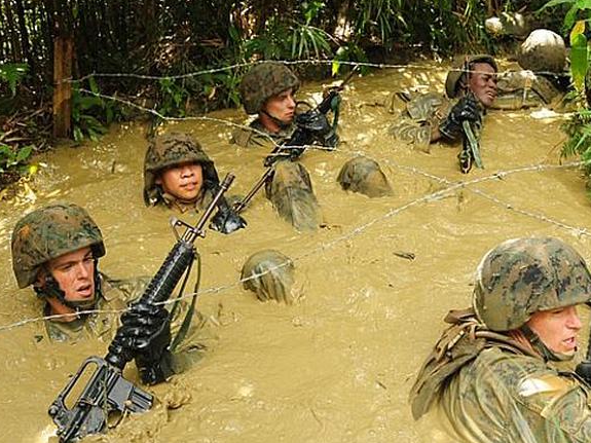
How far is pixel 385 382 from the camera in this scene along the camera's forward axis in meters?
3.47

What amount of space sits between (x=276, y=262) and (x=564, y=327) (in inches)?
70.7

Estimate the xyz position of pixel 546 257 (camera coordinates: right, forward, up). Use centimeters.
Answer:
(101, 291, -15)

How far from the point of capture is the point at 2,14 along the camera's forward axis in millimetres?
6223

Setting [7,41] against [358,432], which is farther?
[7,41]

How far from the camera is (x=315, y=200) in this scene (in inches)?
201

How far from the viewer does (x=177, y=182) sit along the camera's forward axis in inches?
204

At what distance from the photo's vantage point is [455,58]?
23.6 ft

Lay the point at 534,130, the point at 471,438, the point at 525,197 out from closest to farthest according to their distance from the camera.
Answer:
1. the point at 471,438
2. the point at 525,197
3. the point at 534,130

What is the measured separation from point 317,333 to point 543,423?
4.80 feet

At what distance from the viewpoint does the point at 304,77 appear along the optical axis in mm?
7313

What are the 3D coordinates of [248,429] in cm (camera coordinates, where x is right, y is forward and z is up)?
(-21, 328, -91)

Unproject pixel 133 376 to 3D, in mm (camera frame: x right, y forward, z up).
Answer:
(-808, 3740, -774)

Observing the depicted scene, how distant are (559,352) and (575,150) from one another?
9.22 ft

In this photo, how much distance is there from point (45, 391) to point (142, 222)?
178 centimetres

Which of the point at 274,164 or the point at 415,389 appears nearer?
the point at 415,389

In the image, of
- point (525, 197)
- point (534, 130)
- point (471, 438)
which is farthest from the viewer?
point (534, 130)

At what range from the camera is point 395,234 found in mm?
4777

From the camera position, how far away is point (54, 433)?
3409 mm

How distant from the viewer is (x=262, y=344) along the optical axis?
386cm

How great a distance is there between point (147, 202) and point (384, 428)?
2.81m

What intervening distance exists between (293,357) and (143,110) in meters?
3.55

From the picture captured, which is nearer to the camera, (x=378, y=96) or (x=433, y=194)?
(x=433, y=194)
